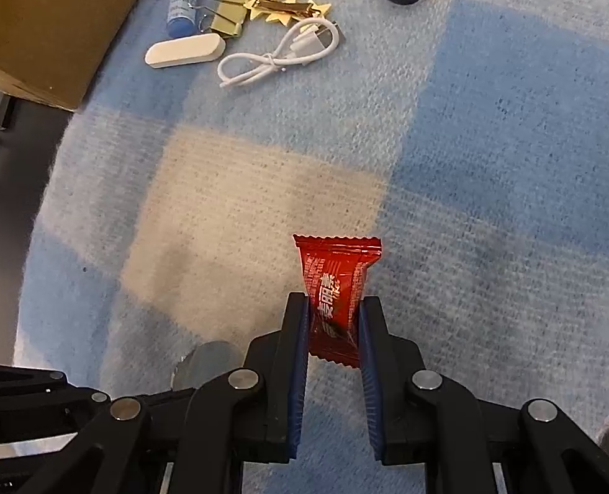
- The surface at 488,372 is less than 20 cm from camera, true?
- Yep
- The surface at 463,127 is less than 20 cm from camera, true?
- Yep
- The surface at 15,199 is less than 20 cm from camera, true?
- Nope
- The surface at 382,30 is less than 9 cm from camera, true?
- Nope
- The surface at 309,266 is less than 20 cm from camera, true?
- Yep
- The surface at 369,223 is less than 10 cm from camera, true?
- Nope
